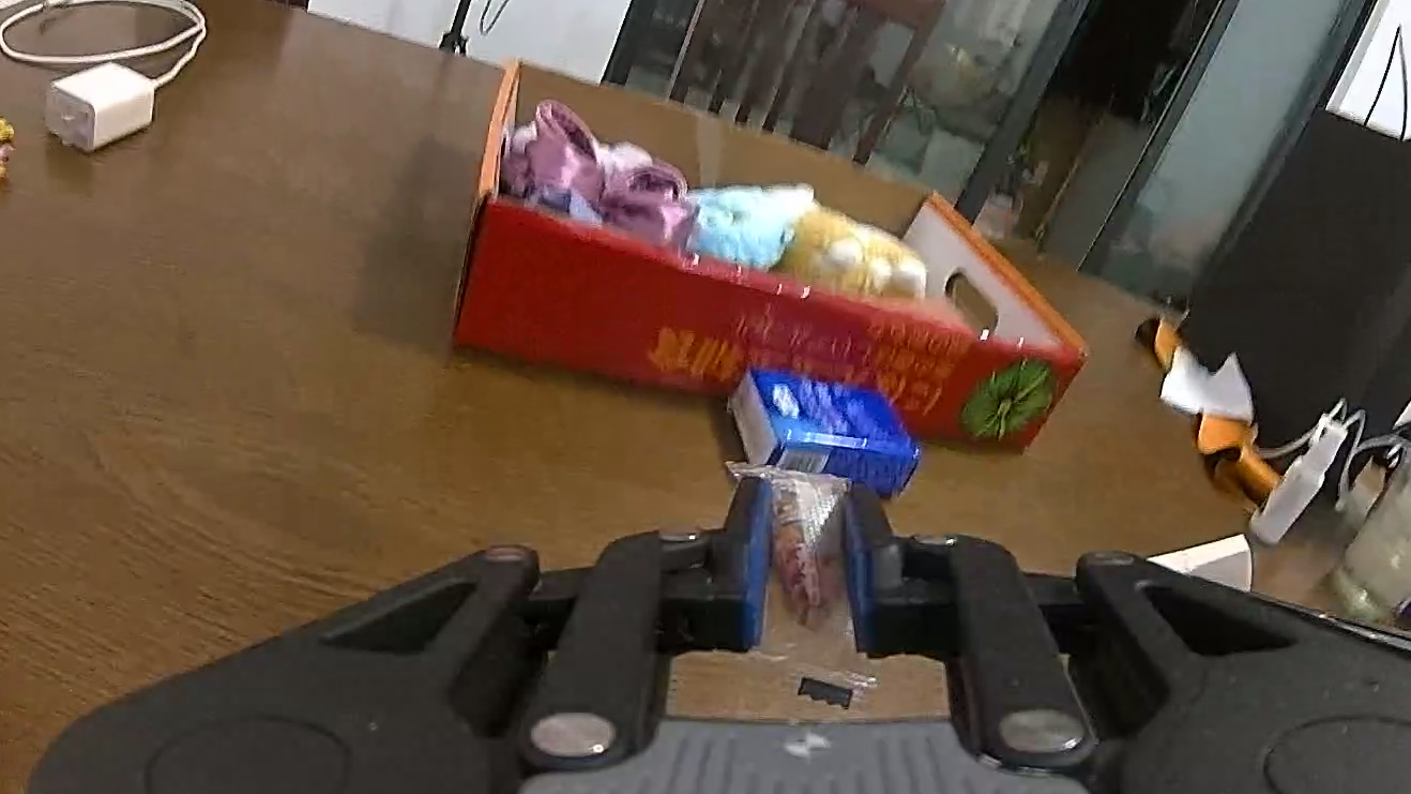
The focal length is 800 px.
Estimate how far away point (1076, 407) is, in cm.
55.7
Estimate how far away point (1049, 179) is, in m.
2.71
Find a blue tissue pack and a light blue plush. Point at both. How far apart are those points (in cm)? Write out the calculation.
Blue tissue pack: at (825, 435), depth ≈ 33.6 cm
Light blue plush: at (744, 222), depth ≈ 45.4 cm
Offset in the image plane ≈ 11.1 cm
Depth offset = 45.4 − 33.6 = 11.8 cm
Straight-line distance = √(offset in the image plane² + depth offset²) = √(11.1² + 11.8²) = 16.2 cm
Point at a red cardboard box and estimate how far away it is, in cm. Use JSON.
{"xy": [727, 341], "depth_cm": 35.3}
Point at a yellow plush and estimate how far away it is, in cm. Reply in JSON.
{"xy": [855, 252], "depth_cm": 47.5}
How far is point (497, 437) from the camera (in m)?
0.28
